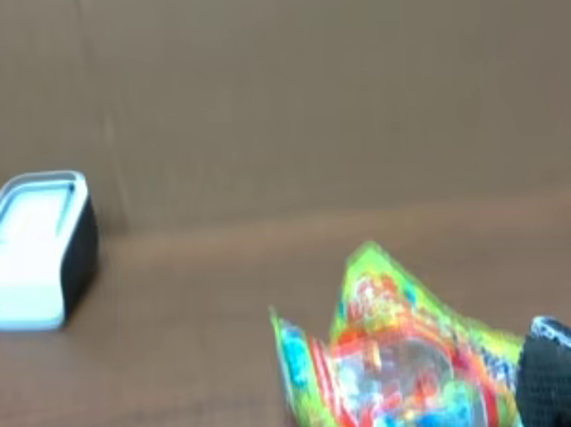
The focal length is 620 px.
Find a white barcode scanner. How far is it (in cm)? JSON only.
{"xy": [35, 249], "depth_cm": 52.1}
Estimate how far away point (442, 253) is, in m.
0.529
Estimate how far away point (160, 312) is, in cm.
51.5
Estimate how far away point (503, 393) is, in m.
0.323
